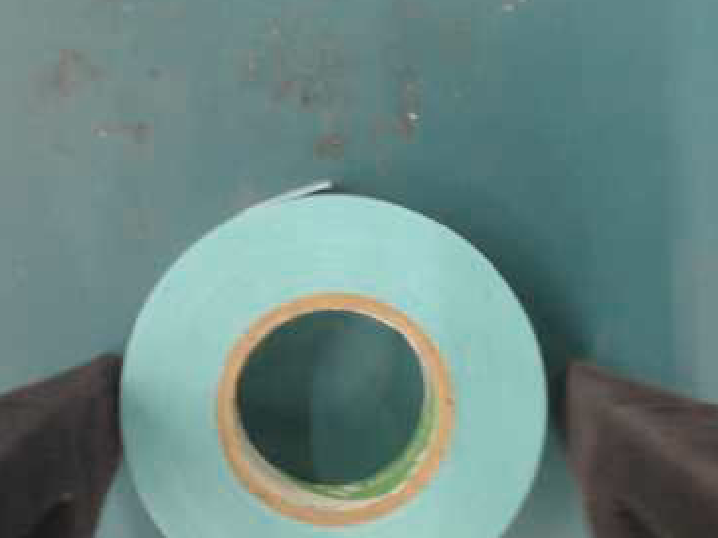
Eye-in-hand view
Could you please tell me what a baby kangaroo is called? A baby kangaroo is called a joey.
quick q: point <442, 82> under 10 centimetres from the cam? no
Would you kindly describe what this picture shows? A roll of pale turquoise tape with a tan core sits between two blurry dark gripper fingers on a worn, marked teal surface.
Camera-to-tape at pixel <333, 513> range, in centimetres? 16.6
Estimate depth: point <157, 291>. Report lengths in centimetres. 16.4
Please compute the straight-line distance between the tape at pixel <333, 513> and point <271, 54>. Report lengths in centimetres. 6.1
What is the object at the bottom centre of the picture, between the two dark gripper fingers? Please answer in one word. Tape
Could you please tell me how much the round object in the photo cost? I can't tell its price from the photo.
